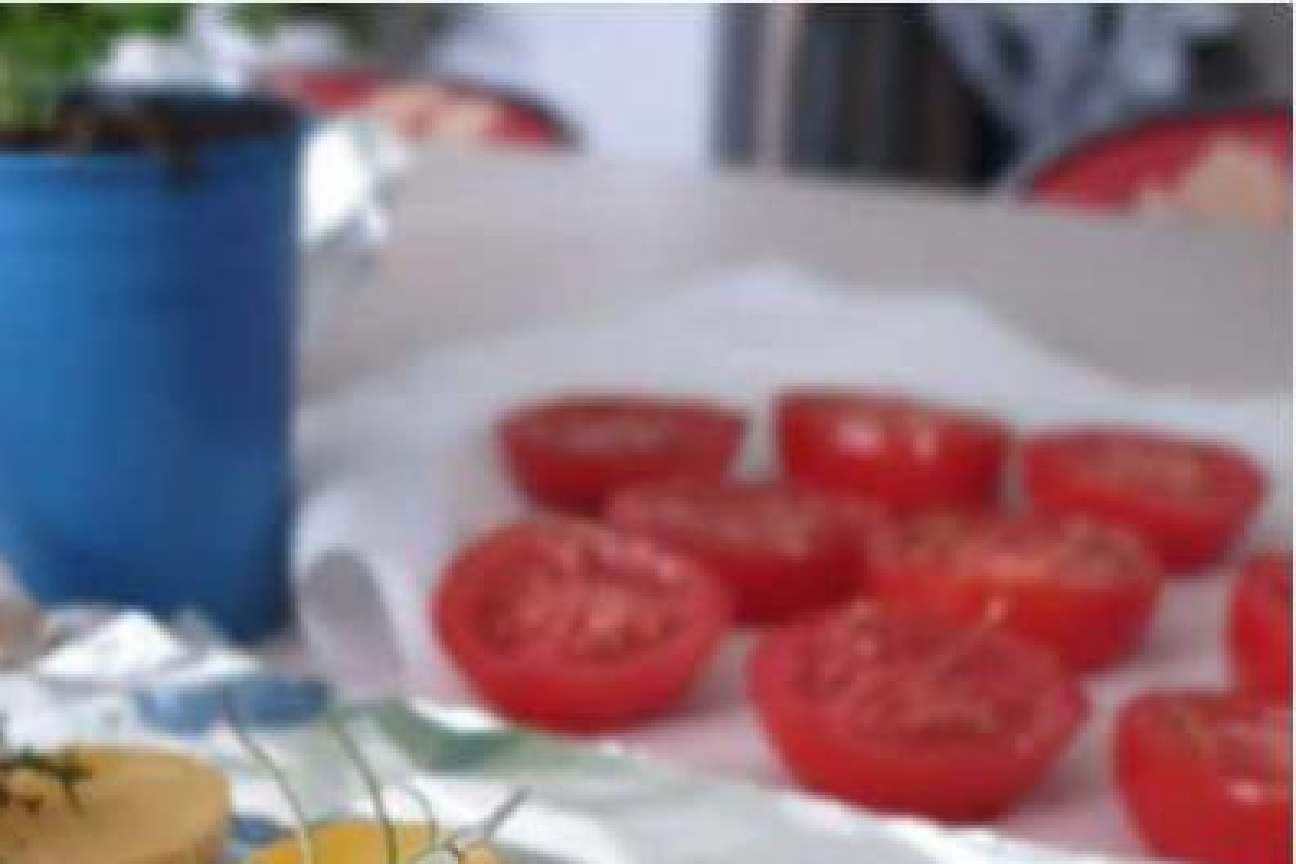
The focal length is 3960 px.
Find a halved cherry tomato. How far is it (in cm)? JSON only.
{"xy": [914, 711], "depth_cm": 66.0}
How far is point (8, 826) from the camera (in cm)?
55.9
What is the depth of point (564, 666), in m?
0.694
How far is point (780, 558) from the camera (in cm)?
74.2
